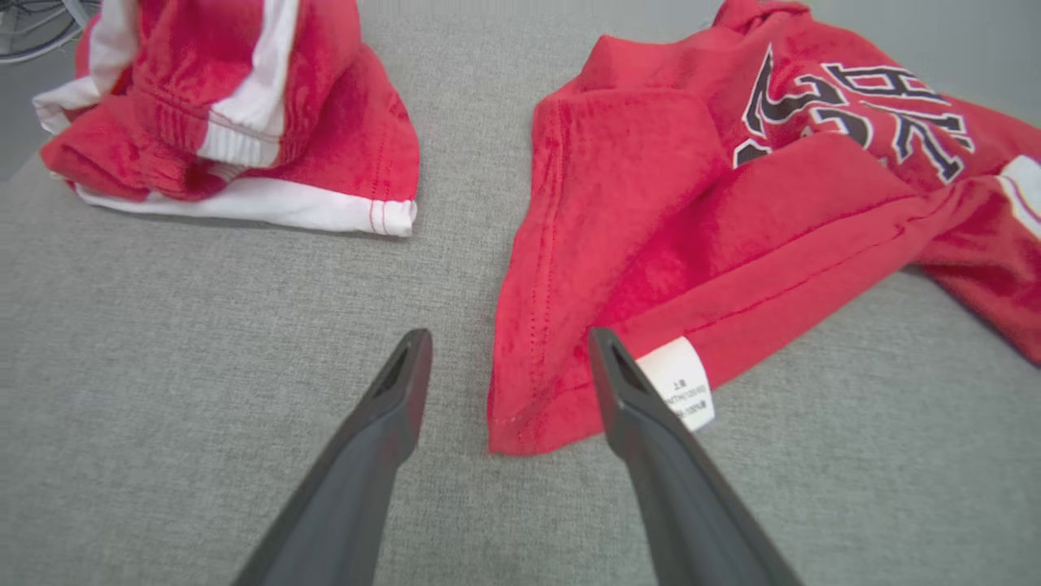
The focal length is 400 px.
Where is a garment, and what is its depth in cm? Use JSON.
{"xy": [760, 169], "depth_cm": 17.1}
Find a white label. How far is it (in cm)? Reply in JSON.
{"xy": [673, 369], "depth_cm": 14.0}
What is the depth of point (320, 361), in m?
0.147
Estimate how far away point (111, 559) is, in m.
0.116
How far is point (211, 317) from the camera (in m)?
0.152
